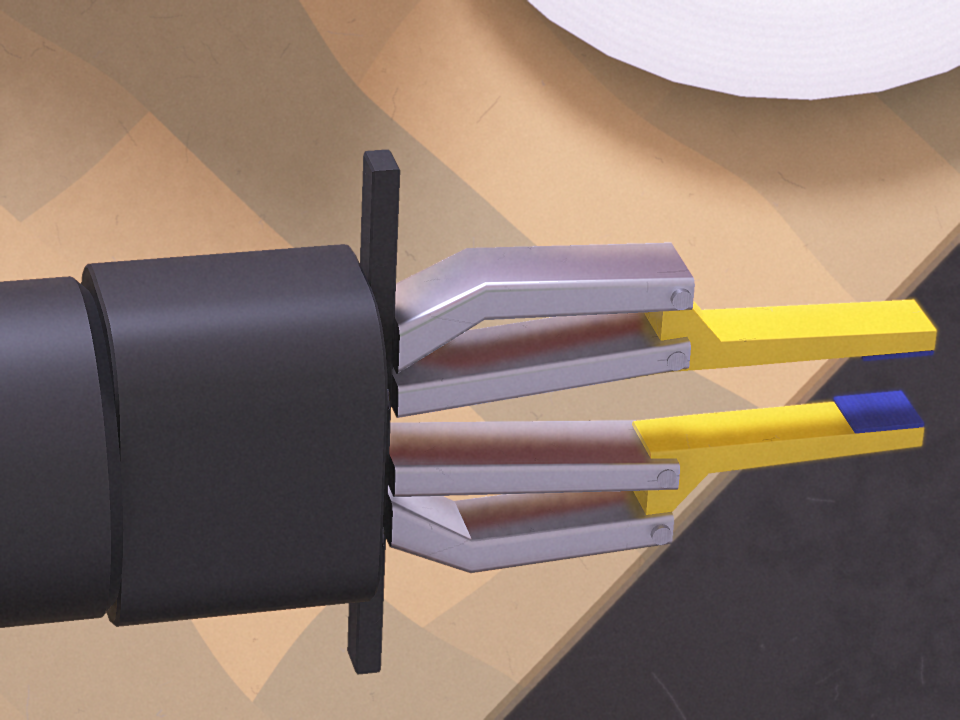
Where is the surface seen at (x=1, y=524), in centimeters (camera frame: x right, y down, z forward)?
(-9.6, 3.3, 68.2)

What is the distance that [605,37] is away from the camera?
38.42 inches

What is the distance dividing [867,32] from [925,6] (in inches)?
0.75

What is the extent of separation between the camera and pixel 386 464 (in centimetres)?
73.6

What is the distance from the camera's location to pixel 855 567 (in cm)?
159.1

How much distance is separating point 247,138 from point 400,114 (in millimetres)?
45

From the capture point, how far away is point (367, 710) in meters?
0.95

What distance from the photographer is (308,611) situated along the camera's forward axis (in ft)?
3.13

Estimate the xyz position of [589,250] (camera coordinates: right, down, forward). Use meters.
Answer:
(0.024, -0.024, 0.734)

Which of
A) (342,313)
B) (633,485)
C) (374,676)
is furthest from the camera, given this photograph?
(374,676)

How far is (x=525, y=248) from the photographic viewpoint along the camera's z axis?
28.80 inches

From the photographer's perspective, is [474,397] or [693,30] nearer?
[474,397]

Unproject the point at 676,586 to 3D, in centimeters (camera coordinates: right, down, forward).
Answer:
(9.2, 10.6, 158.8)

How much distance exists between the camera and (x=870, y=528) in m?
1.59

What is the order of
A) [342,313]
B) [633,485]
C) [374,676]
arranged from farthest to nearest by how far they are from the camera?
[374,676] → [633,485] → [342,313]

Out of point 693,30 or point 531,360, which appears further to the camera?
point 693,30

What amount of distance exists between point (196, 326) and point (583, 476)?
10.0 cm

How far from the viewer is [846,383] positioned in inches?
63.42

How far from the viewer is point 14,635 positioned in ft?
3.12

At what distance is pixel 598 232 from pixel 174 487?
0.30 metres

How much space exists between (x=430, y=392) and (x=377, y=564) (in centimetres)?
3.8

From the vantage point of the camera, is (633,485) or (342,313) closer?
(342,313)

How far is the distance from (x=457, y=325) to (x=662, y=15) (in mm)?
285
